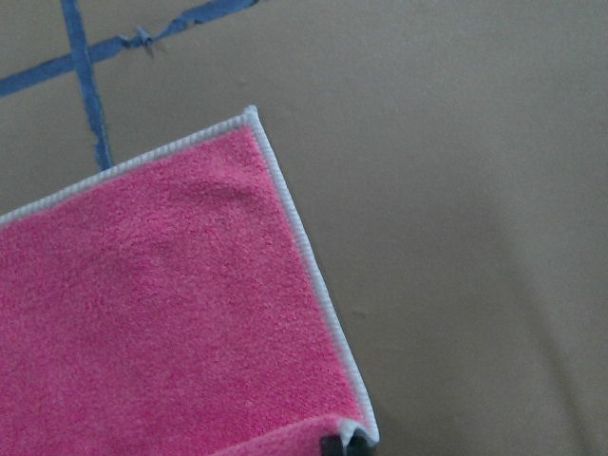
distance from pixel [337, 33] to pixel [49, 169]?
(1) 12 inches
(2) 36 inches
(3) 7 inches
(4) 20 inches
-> (3) 7 inches
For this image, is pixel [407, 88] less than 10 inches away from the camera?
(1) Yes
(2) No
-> (1) Yes
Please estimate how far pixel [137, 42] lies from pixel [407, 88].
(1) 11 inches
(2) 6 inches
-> (2) 6 inches
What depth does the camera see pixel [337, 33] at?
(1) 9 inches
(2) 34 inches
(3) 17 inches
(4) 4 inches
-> (1) 9 inches
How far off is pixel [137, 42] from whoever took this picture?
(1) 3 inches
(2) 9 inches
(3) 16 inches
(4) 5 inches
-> (2) 9 inches
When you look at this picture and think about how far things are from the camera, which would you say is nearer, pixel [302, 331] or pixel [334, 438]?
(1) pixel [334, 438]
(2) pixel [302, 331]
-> (1) pixel [334, 438]
